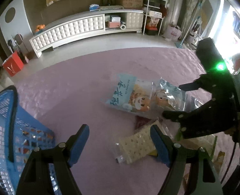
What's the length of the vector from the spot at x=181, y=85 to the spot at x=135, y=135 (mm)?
148mm

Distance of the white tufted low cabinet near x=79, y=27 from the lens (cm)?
97.3cm

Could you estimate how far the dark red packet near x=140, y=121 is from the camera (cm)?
17.2cm

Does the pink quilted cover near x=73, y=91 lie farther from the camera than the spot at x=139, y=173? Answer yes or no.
yes

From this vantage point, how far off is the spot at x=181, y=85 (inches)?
7.2in

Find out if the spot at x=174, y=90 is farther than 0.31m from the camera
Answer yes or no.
no

